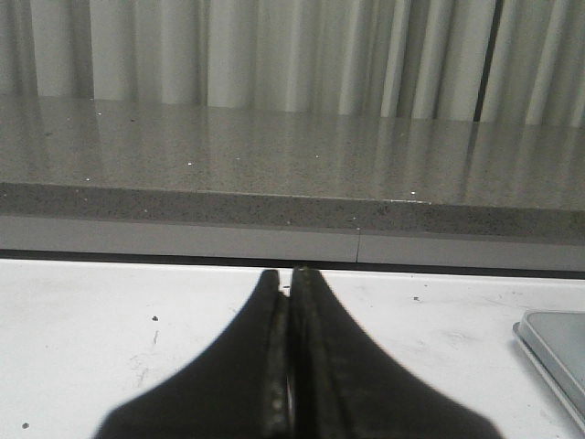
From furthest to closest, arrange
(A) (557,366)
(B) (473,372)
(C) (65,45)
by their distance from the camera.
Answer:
(C) (65,45) > (B) (473,372) > (A) (557,366)

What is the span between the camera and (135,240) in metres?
0.546

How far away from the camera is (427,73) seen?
110.9 cm

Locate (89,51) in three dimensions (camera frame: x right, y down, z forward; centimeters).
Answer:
(-47.6, -34.4, 105.4)

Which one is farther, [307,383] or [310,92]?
[310,92]

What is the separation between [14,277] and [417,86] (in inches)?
37.67

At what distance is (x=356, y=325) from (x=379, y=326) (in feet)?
1.271

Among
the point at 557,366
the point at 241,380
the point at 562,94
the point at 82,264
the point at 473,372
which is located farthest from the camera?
the point at 562,94

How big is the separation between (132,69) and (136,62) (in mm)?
19

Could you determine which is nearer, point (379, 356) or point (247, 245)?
point (379, 356)

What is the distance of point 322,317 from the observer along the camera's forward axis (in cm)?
8.8

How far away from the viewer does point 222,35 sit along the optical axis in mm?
1029

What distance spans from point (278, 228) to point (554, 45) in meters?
0.927

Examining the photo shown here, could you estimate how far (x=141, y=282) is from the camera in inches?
19.90

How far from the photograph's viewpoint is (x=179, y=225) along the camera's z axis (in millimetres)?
538

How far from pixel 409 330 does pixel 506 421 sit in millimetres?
120

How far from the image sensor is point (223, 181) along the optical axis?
55.6cm

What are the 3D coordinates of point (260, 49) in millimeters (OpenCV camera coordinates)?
(-79, -363, 1094)

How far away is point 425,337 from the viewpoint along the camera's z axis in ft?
1.440

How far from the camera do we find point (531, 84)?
1.132m

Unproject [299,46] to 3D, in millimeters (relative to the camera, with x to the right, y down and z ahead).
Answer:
(14, -361, 1062)

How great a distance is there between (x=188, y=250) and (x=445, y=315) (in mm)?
306

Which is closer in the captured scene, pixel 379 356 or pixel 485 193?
pixel 379 356
